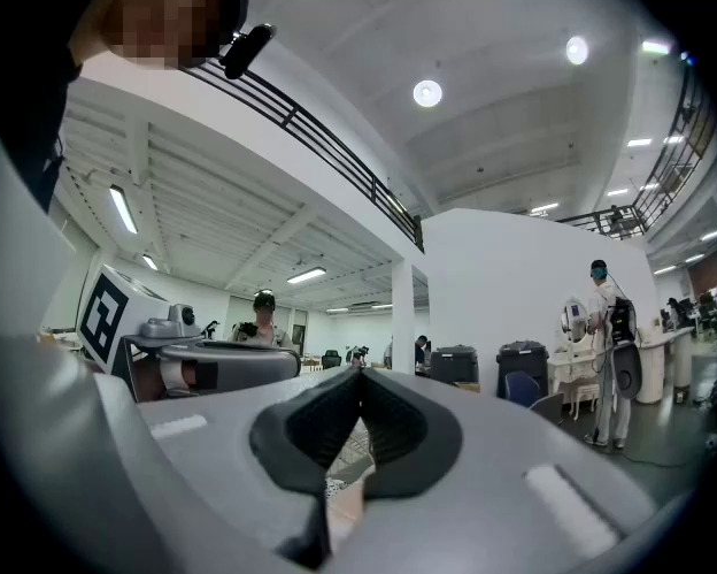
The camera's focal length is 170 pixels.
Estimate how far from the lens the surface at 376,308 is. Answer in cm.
568.4
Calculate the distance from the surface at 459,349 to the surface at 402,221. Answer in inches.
93.7
